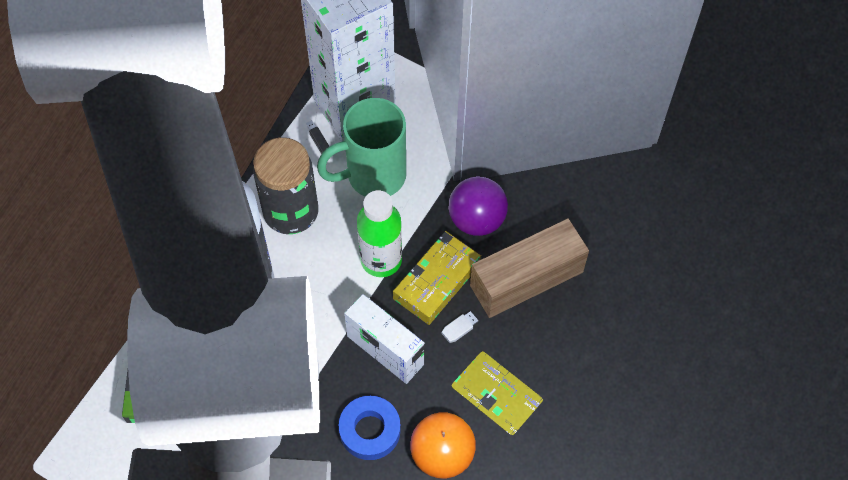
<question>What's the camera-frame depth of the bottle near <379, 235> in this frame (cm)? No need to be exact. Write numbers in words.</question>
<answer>one hundred thirty-three centimetres</answer>
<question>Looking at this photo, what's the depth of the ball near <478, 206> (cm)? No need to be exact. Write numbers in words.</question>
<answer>one hundred thirty-nine centimetres</answer>
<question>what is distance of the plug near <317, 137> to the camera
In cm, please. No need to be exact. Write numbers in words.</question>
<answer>one hundred forty-nine centimetres</answer>
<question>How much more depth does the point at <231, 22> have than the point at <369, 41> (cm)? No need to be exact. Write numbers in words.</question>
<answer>one hundred eleven centimetres</answer>
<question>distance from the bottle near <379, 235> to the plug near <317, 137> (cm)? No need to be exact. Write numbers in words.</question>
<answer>twenty-one centimetres</answer>
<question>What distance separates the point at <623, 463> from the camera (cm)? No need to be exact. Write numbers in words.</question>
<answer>one hundred thirty-three centimetres</answer>
